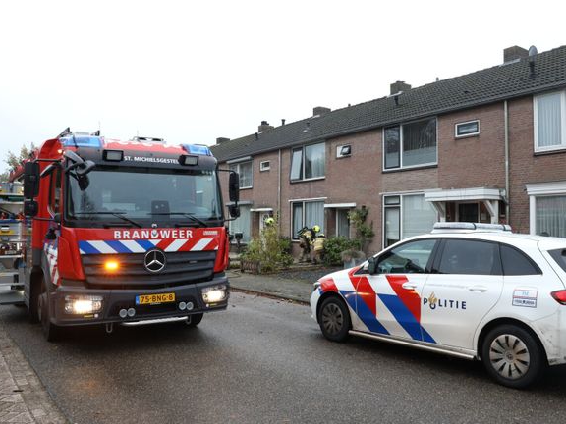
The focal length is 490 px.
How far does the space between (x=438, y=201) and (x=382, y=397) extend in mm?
10392

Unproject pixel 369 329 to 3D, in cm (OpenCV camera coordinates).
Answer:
(114, 154, 635)

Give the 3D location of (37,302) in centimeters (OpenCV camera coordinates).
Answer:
(-381, 142, 781)

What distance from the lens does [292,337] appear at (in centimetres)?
720

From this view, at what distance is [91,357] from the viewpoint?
6.15m

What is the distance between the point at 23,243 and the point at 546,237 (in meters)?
8.34

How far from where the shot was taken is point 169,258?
6347mm

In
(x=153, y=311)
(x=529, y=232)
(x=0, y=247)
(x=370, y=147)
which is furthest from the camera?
(x=370, y=147)

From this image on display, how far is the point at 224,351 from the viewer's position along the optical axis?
6357mm

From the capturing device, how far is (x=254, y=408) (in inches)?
172

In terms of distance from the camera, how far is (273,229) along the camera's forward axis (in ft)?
53.1

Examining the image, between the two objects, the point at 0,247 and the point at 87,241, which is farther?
the point at 0,247

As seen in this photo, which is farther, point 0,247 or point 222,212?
point 0,247

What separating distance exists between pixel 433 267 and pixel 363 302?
115cm

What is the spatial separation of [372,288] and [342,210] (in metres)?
12.9

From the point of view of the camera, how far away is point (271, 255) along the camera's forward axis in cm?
1591

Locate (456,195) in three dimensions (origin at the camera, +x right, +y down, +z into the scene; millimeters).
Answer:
(4823, -451, 13318)

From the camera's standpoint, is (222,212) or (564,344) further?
(222,212)

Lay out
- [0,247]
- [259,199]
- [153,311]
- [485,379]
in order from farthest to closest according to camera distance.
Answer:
[259,199]
[0,247]
[153,311]
[485,379]

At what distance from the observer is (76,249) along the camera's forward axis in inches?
234

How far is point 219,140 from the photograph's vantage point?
3630cm

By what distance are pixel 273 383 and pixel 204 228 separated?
247 cm

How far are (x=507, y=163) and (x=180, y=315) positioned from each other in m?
10.2
